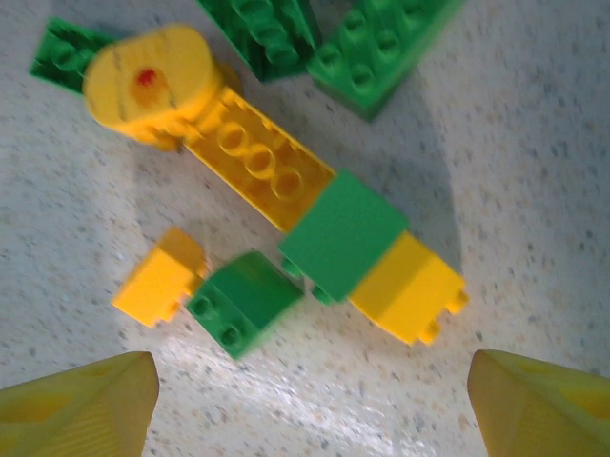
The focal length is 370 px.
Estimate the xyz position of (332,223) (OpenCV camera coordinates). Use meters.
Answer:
(0.009, -0.003, 0.134)

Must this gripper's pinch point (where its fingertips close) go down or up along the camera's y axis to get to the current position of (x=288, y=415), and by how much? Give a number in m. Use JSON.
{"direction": "down", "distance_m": 0.047}

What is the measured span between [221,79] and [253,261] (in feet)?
0.258

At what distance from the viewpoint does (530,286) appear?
0.145 metres

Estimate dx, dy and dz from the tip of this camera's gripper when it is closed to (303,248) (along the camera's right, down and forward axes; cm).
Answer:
(-0.2, -2.9, 4.2)

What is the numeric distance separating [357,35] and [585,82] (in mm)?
91

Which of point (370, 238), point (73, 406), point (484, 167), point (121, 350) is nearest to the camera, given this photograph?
point (73, 406)

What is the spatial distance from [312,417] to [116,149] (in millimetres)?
167

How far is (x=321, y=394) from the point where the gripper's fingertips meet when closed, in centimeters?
7.8

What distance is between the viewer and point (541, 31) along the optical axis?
0.150m

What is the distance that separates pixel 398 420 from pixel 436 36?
0.163 m

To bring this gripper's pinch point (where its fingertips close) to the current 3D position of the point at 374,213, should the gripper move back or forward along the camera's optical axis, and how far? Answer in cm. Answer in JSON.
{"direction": "forward", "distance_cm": 3.7}

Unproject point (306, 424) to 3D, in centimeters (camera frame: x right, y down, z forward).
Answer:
(0.0, 8.4, 16.3)

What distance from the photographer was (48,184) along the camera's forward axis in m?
0.208

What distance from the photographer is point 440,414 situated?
0.149 m

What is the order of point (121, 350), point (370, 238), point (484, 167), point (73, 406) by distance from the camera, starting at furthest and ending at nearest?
point (121, 350) → point (484, 167) → point (370, 238) → point (73, 406)

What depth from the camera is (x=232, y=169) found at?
0.525 ft

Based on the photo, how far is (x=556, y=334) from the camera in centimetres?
14.1

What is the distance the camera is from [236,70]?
183mm

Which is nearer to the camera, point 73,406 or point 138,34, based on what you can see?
point 73,406

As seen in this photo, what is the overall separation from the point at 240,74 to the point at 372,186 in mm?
86

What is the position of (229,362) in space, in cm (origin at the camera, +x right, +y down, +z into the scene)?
(-3.6, 6.1, 17.4)

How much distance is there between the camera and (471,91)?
0.155 m

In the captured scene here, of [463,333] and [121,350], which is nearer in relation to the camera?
[463,333]

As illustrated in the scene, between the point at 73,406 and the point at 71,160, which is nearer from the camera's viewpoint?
the point at 73,406

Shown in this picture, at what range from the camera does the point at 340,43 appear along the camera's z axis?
0.150 metres

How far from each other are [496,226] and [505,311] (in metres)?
0.034
